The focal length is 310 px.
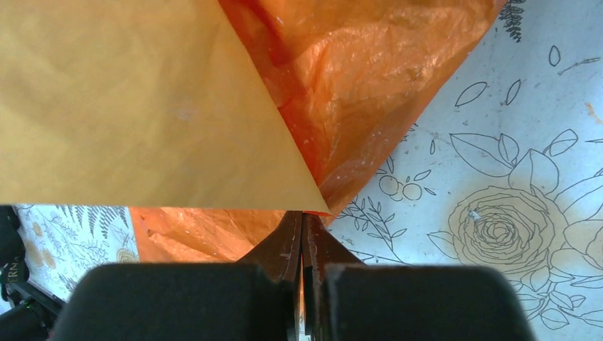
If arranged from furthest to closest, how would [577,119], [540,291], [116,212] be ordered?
1. [116,212]
2. [540,291]
3. [577,119]

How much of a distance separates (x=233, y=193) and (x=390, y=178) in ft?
0.229

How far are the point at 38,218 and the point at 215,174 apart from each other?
342mm

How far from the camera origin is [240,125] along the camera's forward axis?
0.438 ft

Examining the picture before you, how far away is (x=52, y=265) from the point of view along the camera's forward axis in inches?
14.42

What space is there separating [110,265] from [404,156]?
0.396 feet

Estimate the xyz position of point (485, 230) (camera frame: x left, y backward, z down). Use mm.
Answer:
(-75, -127, 23)

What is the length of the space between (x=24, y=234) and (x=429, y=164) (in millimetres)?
481

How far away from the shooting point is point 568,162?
107 mm

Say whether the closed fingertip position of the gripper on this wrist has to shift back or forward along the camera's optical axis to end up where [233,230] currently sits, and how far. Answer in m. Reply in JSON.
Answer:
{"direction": "forward", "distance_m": 0.035}

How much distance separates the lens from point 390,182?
0.460 ft

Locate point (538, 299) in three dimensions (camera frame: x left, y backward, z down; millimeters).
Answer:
(-96, -125, 52)

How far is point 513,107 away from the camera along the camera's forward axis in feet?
0.362

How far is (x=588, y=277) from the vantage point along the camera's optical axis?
0.115 metres

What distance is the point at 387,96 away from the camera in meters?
0.129

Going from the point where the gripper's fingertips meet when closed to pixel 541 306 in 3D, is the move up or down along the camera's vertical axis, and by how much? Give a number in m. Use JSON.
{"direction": "down", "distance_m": 0.036}

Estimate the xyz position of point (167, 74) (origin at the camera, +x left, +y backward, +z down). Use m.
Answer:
(0.059, -0.132, -0.043)

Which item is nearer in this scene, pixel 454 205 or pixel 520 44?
pixel 520 44

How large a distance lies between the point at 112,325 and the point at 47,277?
484 mm

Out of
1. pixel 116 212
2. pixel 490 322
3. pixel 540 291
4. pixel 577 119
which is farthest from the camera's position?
pixel 116 212

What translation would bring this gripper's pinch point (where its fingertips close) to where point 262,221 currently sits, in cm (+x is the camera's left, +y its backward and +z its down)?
(2.3, -2.5, 0.8)

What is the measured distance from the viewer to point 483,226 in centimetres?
12.7

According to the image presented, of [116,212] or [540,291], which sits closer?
[540,291]

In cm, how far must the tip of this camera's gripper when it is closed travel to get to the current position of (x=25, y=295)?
48.8

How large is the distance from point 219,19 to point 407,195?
0.114m

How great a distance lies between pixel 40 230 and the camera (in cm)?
35.2

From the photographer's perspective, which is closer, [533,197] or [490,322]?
[490,322]
